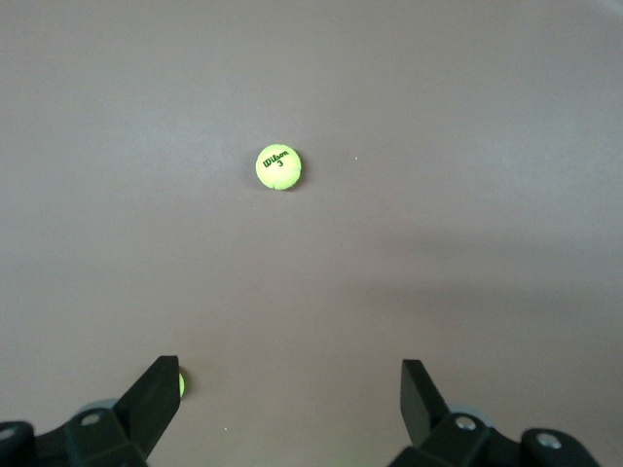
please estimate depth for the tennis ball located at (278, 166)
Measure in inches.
22 inches
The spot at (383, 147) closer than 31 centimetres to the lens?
no
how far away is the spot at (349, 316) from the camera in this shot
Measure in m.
0.64 metres
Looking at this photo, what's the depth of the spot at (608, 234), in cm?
61 centimetres
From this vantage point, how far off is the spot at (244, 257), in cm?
63 centimetres
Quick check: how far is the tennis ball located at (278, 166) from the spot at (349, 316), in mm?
277 millimetres
